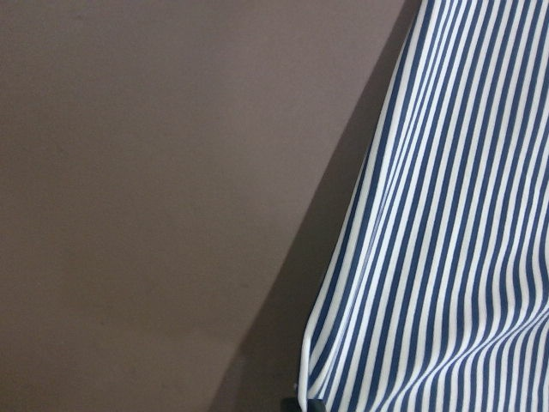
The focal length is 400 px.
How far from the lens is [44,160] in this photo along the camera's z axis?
0.19m

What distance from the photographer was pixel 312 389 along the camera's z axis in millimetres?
174

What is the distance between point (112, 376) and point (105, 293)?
0.126 ft

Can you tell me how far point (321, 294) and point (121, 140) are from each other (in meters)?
0.12

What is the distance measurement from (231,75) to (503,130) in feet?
0.47

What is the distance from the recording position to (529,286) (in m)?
0.20

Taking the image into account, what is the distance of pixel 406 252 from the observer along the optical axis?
0.643 feet

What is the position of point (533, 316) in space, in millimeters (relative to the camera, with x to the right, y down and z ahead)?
(129, 54, 197)

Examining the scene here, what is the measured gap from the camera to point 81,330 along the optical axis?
0.610 ft

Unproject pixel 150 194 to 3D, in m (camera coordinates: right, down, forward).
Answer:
(-0.060, -0.007, 0.192)

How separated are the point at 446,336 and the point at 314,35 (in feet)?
0.53

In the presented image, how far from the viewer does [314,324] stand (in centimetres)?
18.2

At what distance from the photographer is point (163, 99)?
195 millimetres

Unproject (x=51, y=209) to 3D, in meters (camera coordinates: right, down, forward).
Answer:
(-0.106, 0.001, 0.189)

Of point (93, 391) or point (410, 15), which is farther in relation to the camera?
point (410, 15)

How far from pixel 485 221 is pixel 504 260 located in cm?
2.2

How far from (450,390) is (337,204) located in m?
0.10

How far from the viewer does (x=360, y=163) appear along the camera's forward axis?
0.652ft

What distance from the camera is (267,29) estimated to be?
20.0 cm
